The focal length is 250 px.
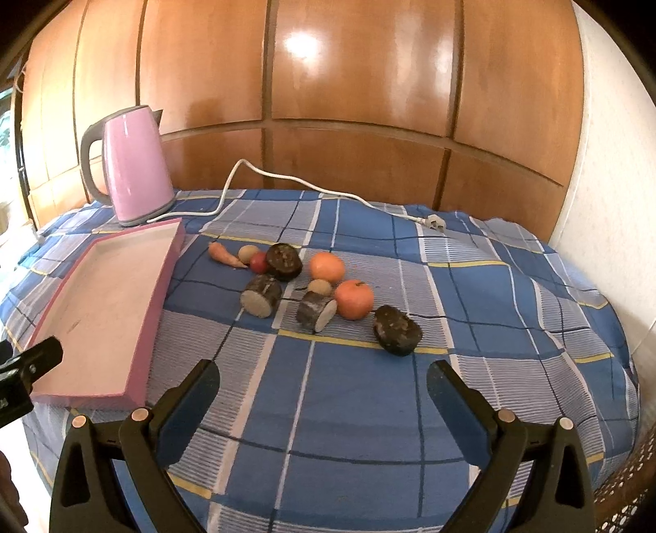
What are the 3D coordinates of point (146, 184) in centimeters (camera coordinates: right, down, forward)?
(-34.4, -19.9, 37.7)

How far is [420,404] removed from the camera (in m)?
0.176

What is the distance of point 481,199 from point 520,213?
0.133 m

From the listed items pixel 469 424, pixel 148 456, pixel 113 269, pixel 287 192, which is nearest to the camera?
pixel 148 456

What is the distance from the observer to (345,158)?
480 mm

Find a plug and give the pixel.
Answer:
(436, 224)

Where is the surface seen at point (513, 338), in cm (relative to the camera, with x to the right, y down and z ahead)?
(22.6, 6.2, 23.1)

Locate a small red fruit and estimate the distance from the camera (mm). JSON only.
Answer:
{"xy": [258, 263], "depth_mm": 289}

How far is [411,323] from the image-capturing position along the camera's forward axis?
0.221 m

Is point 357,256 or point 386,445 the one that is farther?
point 357,256

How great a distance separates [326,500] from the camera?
116 mm

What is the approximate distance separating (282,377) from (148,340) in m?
0.124

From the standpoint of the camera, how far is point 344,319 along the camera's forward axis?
0.250 meters

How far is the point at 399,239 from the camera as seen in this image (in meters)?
0.370

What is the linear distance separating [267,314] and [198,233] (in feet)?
0.728

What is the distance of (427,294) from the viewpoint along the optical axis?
28.6 cm

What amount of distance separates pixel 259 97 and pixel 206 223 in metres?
0.297

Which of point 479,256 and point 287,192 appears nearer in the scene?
point 479,256

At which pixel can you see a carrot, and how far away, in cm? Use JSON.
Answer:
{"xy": [224, 255], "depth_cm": 30.3}

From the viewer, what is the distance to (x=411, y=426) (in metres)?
0.160
